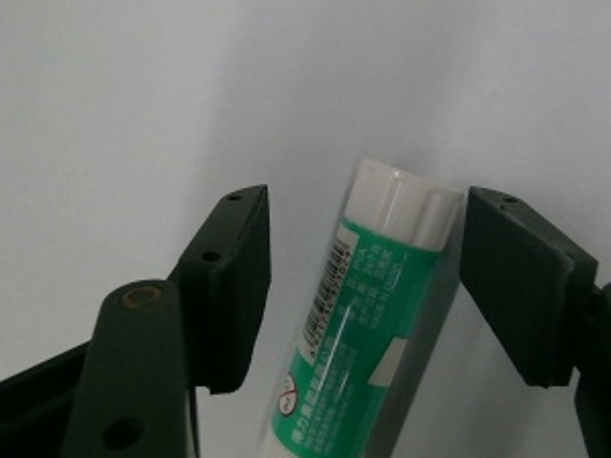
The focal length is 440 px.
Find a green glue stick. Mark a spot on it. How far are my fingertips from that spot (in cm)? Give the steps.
Where the fingertips would meet: pixel (379, 242), depth ≈ 11.2 cm
Green glue stick: pixel (401, 207), depth ≈ 9.8 cm
Ahead = object depth - fingertip depth = 9.8 - 11.2 = -1.4 cm
Right of the fingertips ≈ 0.3 cm
Down from the fingertips ≈ -0.8 cm
Distance = √(ahead² + right² + down²) = √((-1.4)² + 0.3² + (-0.8)²) = 1.6 cm
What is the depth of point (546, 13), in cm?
10.6
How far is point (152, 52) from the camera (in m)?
0.14
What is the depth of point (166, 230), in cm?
14.3
